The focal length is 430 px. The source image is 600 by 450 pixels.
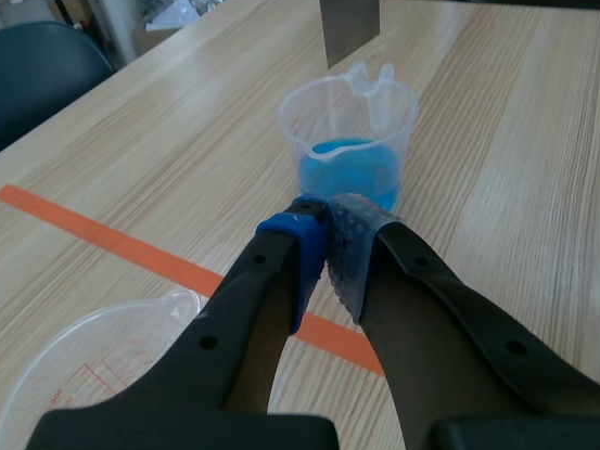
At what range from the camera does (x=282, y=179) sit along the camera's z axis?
38.4 cm

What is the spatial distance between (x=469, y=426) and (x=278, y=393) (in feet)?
0.739

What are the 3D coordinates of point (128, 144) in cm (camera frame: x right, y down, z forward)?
(-18.5, -8.7, 45.3)

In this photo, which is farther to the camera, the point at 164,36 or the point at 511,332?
the point at 164,36

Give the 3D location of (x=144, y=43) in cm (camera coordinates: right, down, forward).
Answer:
(-79.4, -92.8, 213.3)

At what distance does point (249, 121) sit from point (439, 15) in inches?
13.00

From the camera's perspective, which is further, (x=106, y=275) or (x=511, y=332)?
(x=106, y=275)

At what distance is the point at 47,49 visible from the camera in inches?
21.89

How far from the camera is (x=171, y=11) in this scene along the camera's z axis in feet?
7.096

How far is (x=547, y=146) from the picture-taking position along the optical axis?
376mm

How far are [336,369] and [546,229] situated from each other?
187 mm

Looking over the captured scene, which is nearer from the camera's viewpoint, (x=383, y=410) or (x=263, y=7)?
(x=383, y=410)

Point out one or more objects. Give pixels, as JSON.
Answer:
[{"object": "empty beaker", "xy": [89, 377]}, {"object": "blue beaker", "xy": [348, 149]}]

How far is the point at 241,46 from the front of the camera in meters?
0.594

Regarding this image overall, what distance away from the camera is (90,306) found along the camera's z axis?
30.9cm

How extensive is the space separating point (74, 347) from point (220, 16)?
63.5 cm

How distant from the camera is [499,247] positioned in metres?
0.307

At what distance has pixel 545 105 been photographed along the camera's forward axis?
0.417 metres
